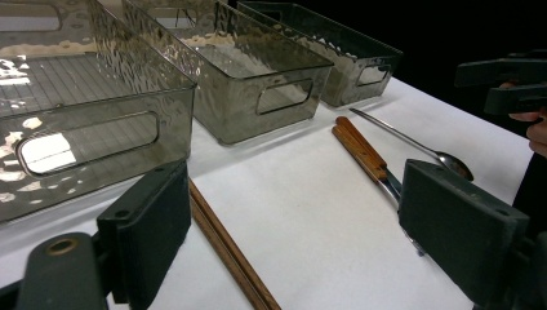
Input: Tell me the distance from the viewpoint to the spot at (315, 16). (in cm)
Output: 55.9 cm
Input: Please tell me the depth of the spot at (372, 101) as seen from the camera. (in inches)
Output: 18.3 in
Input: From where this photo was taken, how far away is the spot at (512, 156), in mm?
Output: 426 mm
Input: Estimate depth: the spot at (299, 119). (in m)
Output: 0.354 m
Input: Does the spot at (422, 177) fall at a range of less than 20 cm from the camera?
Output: Yep
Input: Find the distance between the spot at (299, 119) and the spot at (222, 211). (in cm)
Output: 17.4 cm
